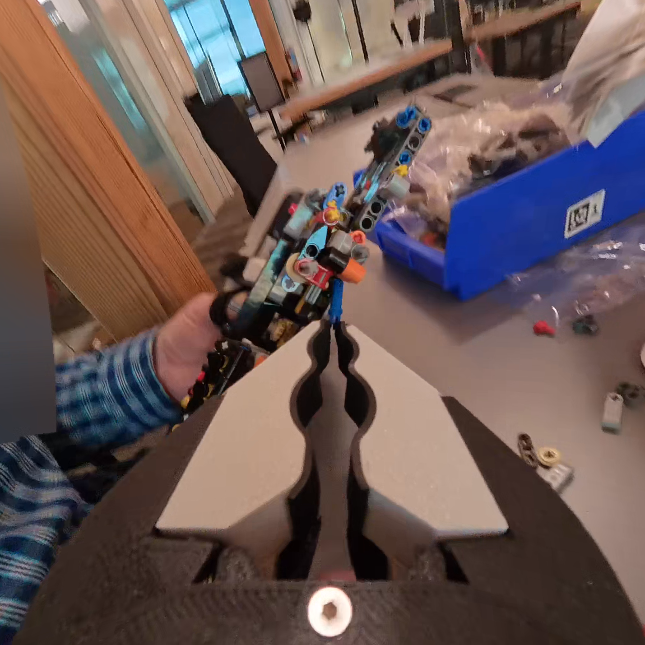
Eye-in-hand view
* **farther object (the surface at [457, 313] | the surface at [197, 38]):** the surface at [197, 38]
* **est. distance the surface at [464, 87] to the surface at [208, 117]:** 0.86 meters
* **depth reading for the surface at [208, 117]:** 1.03 meters
